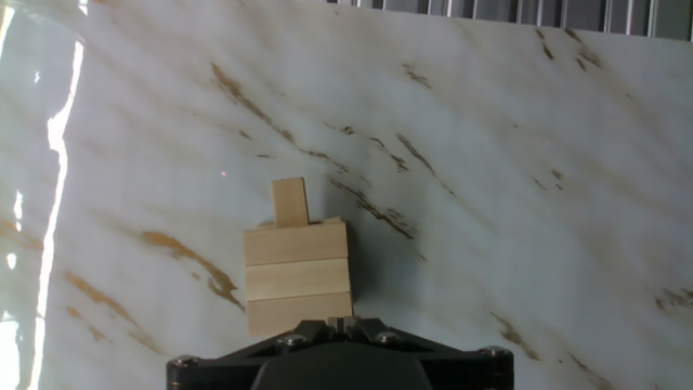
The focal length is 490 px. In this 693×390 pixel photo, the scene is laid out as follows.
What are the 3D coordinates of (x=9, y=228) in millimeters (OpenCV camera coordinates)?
(-291, 32, 419)

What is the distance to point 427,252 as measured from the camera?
1.385 ft

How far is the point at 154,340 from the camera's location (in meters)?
0.419

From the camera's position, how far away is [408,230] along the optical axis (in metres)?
0.422

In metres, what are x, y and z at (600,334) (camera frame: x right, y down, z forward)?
(0.215, 0.123, 0.421)

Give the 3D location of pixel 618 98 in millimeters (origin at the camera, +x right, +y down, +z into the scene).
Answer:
(233, -80, 426)

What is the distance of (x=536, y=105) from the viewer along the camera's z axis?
42.5 centimetres

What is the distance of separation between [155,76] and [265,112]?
0.325 ft

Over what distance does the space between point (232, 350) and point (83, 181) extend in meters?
0.192

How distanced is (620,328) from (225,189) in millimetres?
360

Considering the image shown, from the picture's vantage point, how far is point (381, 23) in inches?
16.73

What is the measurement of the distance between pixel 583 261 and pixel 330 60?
10.96 inches

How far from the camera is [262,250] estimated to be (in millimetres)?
350

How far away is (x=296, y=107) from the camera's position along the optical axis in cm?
42.3

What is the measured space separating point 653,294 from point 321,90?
0.336m

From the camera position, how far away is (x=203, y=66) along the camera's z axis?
0.423 meters

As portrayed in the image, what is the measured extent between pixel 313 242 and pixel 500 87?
0.705ft

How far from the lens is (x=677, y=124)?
42.5 centimetres
